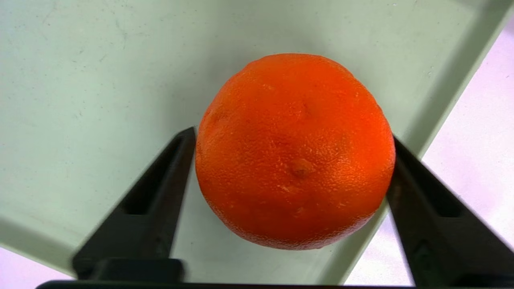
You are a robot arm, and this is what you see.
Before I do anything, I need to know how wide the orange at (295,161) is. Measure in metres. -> I'd estimate 0.059 metres.
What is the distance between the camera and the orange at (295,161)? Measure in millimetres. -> Looks like 66 millimetres.
